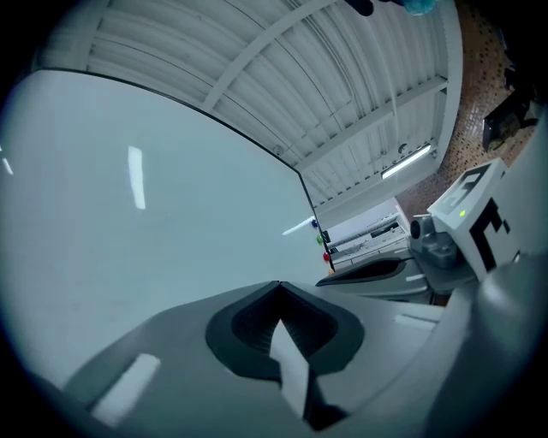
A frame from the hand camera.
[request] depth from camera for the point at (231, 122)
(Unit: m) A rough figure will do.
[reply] 1.28 meters
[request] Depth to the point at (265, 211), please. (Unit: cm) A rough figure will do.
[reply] 29 centimeters
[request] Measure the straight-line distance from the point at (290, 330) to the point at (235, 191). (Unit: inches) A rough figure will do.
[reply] 10 inches
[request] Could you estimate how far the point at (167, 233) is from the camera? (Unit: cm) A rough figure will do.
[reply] 14 centimeters
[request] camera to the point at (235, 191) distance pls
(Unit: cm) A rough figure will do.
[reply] 26 centimeters
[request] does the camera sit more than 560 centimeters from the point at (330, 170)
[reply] no
